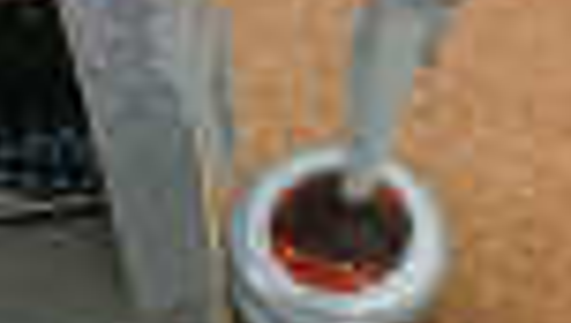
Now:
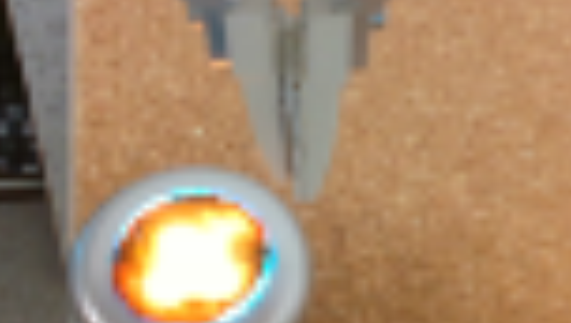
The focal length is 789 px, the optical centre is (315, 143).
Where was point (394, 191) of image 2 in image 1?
[504, 163]
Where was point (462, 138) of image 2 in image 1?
[562, 110]
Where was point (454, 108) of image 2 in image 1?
[551, 82]
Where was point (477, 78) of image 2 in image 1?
[570, 53]
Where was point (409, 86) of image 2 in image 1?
[505, 64]
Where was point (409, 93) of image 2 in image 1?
[506, 71]
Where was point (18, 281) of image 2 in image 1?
[83, 297]
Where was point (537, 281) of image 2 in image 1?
out of view
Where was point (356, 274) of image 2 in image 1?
[479, 241]
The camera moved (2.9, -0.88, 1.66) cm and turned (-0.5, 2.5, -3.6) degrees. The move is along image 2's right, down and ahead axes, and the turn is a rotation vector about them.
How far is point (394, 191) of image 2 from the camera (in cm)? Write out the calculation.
In image 1: (504, 163)
Lens distortion: small
Without the rotation = (504, 163) rotated by (0.5, -2.5, 3.6) degrees = (467, 167)
Disparity in x = 467 - 394 = 73 px
Pixels from centre = 467 - 315 = 152 px
Depth = (focal length × move right - pixels from centre × move ahead) / disparity = (789 × 2.9 - 152 × 1.66) / 73 = (2288.1 - 252.32) / 73 = 2035.78 / 73 = 27.9 cm
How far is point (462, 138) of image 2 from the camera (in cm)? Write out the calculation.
In image 1: (562, 110)
Lens distortion: small
Without the rotation = (562, 110) rotated by (0.5, -2.5, 3.6) degrees = (527, 118)
Disparity in x = 527 - 462 = 65 px
Pixels from centre = 527 - 315 = 212 px
Depth = (focal length × move right - pixels from centre × move ahead) / disparity = (789 × 2.9 - 212 × 1.66) / 65 = (2288.1 - 351.92) / 65 = 1936.18 / 65 = 29.8 cm
